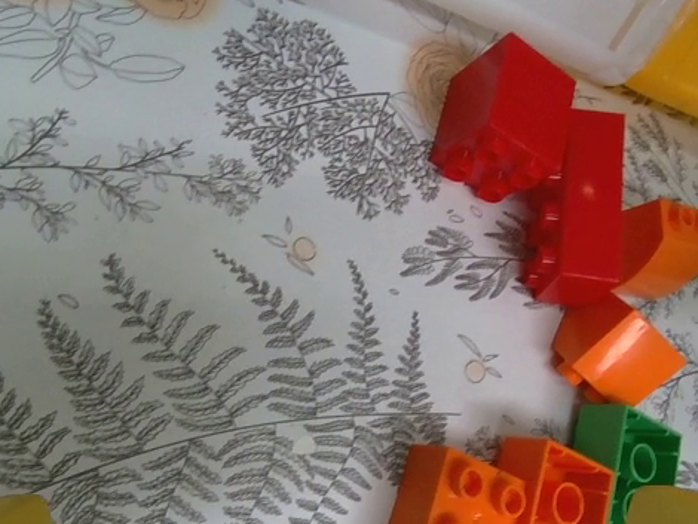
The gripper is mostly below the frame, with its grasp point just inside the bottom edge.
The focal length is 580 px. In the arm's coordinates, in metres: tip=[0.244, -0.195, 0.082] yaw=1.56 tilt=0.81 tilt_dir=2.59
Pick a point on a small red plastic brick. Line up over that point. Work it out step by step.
Small red plastic brick: pixel (507, 110)
Spot straight below the gripper: (215, 484)
Error right in the picture ~ 0.079 m
Error up in the picture ~ 0.112 m
Picture right, in the arm's axes = (cos(yaw), sin(yaw)) = (cos(1.56), sin(1.56)) = (0.011, 1.000)
Picture up, in the arm's axes = (-sin(yaw), cos(yaw)) = (-1.000, 0.011)
Move = error right * picture right + error up * picture up = 0.079 * (0.011, 1.000) + 0.112 * (-1.000, 0.011) = (-0.111, 0.080) m
Goal = tip + move = (0.244, -0.195) + (-0.111, 0.080) = (0.133, -0.115) m
Length of the move = sqrt((-0.111)**2 + 0.080**2) = 0.137 m
Lined up before moving (within 0.02 m)? 0.137 >= 0.02, so no
